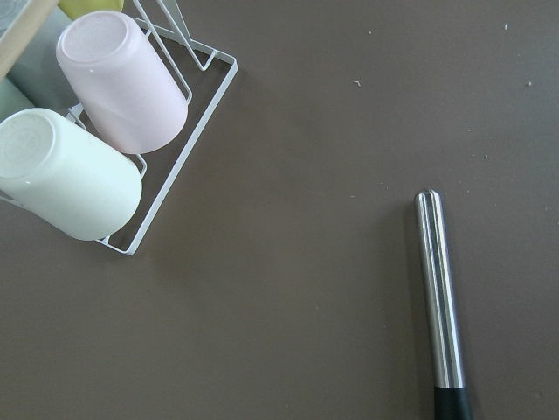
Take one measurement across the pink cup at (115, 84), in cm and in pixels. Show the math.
True size ≈ 6.3 cm
Edge pixels: (83, 105), (159, 58)
Size in the image = sqrt((159 - 83)^2 + (105 - 58)^2) = 89 px
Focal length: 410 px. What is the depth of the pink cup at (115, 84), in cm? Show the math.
Distance from the camera = focal length * true size / size in the image = 410 * 6.3 / 89 = 29.0 cm
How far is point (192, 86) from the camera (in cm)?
43.3
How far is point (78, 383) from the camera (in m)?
0.364
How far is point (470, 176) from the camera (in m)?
0.398
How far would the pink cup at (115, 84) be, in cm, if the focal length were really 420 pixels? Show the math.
Distance from the camera = focal length * true size / size in the image = 420 * 6.3 / 89 = 29.7 cm
